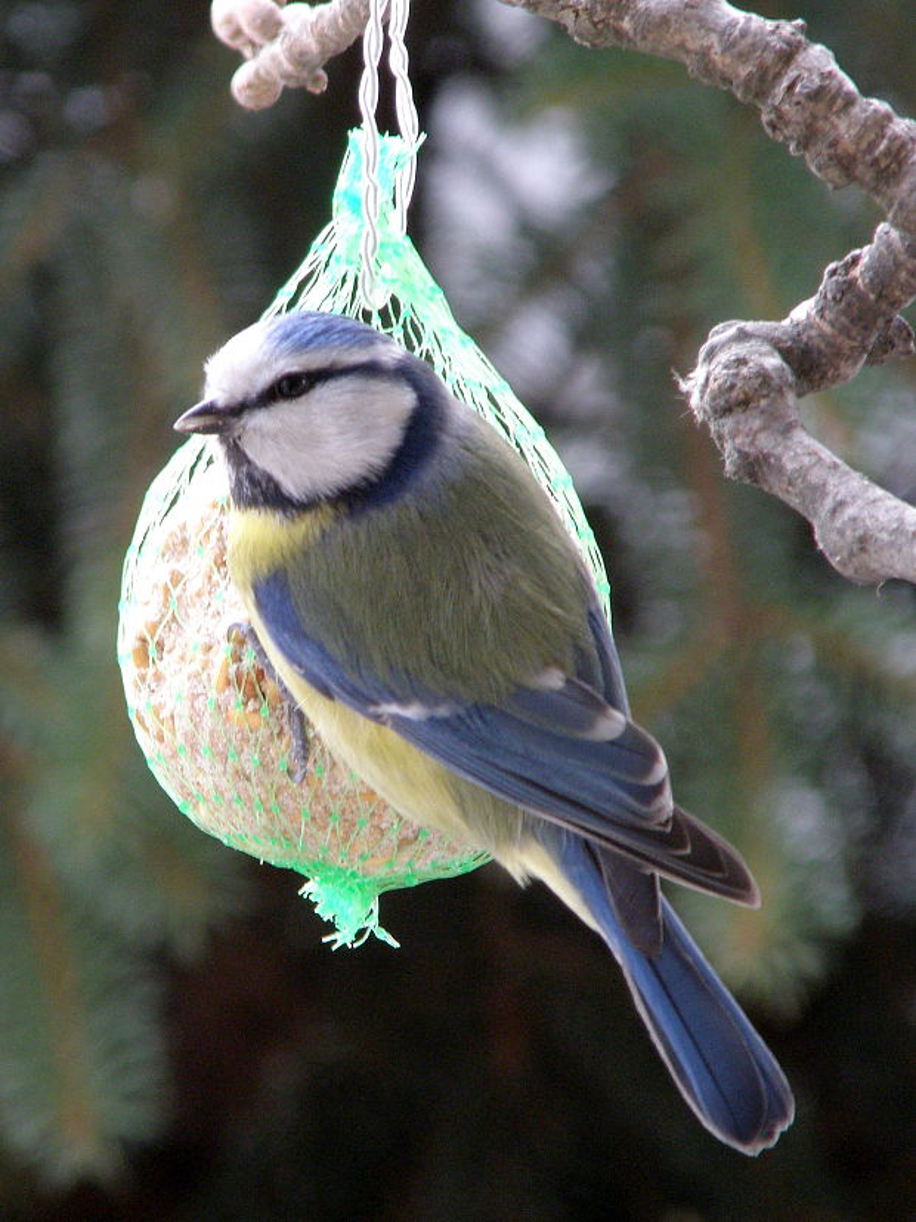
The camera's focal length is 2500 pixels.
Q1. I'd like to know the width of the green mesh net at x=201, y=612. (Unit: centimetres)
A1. roughly 5.9 cm

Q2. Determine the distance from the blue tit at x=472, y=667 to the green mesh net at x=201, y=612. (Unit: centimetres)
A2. roughly 4.1 cm

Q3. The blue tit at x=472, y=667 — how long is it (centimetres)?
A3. roughly 11.2 cm

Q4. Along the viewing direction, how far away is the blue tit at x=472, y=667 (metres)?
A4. roughly 0.290 m

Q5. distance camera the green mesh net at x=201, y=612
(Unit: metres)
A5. roughly 0.313 m

